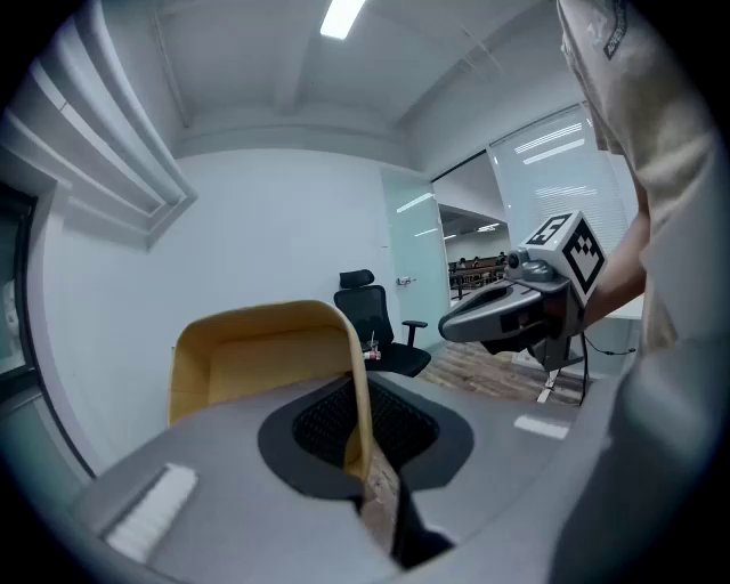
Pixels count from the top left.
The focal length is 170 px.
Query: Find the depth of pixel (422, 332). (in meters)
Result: About 2.091 m.
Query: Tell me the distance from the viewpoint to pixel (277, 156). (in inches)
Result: About 52.4 in.
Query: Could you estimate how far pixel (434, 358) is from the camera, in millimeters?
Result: About 2039 mm.
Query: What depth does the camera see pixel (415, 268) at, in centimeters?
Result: About 203.4 cm.
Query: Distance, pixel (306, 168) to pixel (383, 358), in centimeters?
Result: About 195.4 cm.
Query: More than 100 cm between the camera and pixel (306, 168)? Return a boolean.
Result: True
